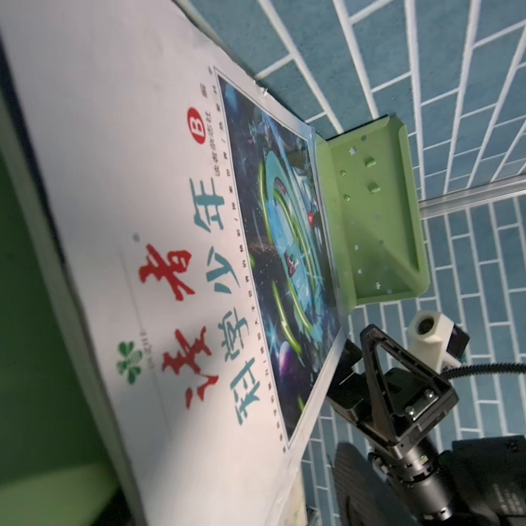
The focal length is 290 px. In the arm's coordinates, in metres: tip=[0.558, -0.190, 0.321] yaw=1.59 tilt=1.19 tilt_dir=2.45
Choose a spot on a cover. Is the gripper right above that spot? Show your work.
Cover: pixel (159, 227)
Going straight down, the gripper lands at: (213, 444)
Offset right in the picture ≈ -0.033 m
Offset up in the picture ≈ 0.065 m
Picture right, in the arm's axes = (cos(yaw), sin(yaw)) = (cos(1.59), sin(1.59)) = (-0.019, 1.000)
Picture up, in the arm's axes = (-sin(yaw), cos(yaw)) = (-1.000, -0.019)
Move = offset right × picture right + offset up × picture up = -0.033 × (-0.019, 1.000) + 0.065 × (-1.000, -0.019) = (-0.064, -0.034) m
Goal = tip + move = (0.558, -0.190) + (-0.064, -0.034) = (0.494, -0.224) m
Distance to move = √((-0.064)² + (-0.034)²) = 0.072 m
Lined up (within 0.02 m)? 0.072 ≥ 0.02, so no
